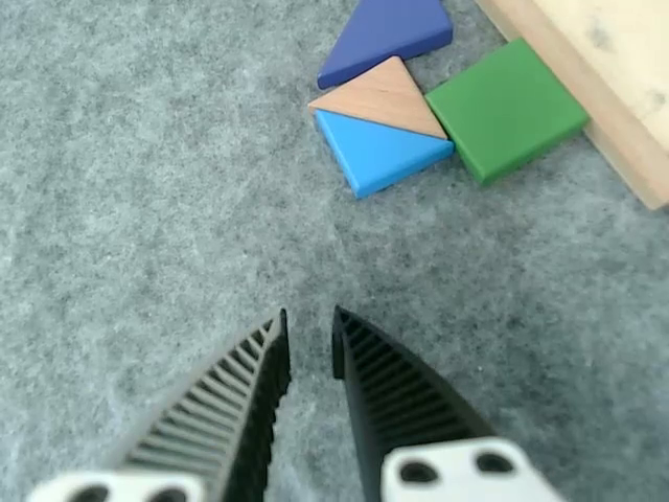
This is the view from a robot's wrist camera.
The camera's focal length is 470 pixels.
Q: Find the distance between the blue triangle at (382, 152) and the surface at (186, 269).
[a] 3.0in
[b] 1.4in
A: a
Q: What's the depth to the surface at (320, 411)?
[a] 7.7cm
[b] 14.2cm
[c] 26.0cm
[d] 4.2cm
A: b
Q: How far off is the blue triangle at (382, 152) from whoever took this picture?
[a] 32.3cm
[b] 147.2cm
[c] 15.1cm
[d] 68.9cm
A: c
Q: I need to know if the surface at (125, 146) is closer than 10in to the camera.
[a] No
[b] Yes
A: b
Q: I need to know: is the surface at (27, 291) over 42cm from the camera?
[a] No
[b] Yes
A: a
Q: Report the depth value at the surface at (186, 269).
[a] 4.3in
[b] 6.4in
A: b
